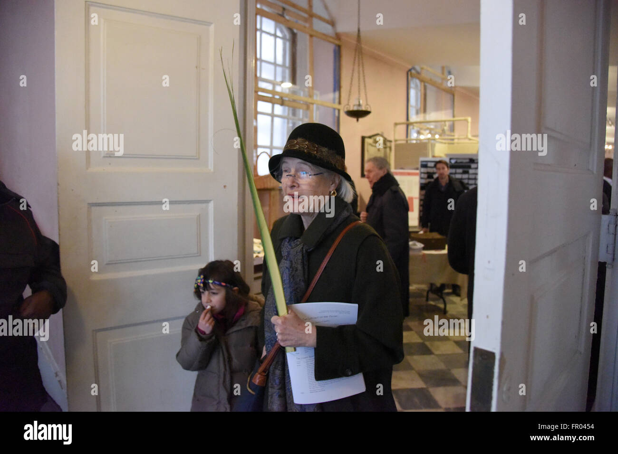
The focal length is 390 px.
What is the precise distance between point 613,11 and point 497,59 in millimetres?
1099

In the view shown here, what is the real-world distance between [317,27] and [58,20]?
533cm

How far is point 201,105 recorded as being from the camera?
1777 millimetres

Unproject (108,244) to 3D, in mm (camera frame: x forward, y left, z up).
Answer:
(1604, 828, -72)

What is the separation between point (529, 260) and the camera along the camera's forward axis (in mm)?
765

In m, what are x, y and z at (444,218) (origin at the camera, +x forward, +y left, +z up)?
(5.12, -1.78, 0.12)

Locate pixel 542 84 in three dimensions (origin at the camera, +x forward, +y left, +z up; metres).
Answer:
(0.80, -0.48, 0.29)

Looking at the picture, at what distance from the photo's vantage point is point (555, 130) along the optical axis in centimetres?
90

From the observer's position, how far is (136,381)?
1705mm

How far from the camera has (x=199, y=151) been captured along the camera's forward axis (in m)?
1.79

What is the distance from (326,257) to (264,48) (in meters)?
4.92

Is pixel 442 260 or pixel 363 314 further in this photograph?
pixel 442 260

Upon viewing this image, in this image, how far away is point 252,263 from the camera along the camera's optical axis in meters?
2.05

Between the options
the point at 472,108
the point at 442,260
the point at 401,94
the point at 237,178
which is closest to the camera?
the point at 237,178

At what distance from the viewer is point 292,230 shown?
4.10ft

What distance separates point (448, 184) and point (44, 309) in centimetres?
467

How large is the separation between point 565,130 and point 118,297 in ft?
5.50

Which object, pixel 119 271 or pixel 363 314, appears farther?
pixel 119 271

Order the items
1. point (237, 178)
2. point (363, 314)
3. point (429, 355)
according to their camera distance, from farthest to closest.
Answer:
point (429, 355) → point (237, 178) → point (363, 314)

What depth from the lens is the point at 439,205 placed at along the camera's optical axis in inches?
202

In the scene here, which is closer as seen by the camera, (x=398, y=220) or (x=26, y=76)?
(x=26, y=76)

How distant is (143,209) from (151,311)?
453mm

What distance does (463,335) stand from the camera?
4062 mm
